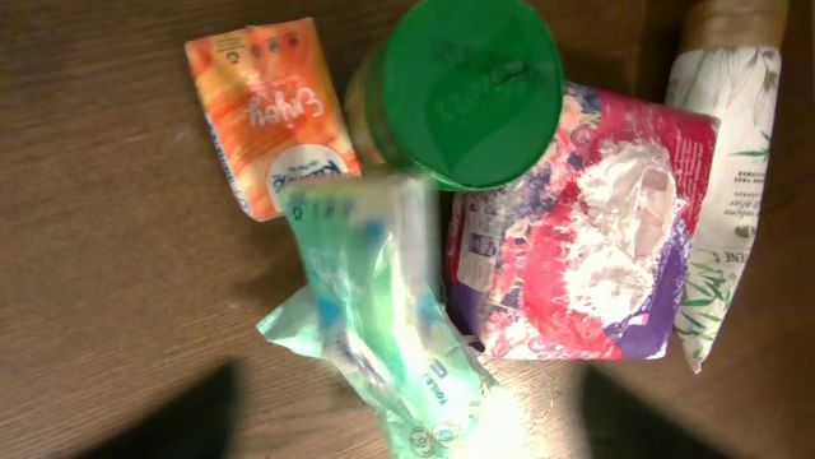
Check whether the green-lidded jar @ (453, 97) lies right of the TCP. Format: JSON
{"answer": true}

Point the gripper at the green-lidded jar @ (453, 97): going by the camera picture, up or down? Format: JSON
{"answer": "up"}

Approach-axis distance from fingertips to the green-lidded jar @ (453, 97), please. (Unit: m) Format: JSON
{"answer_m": 0.067}

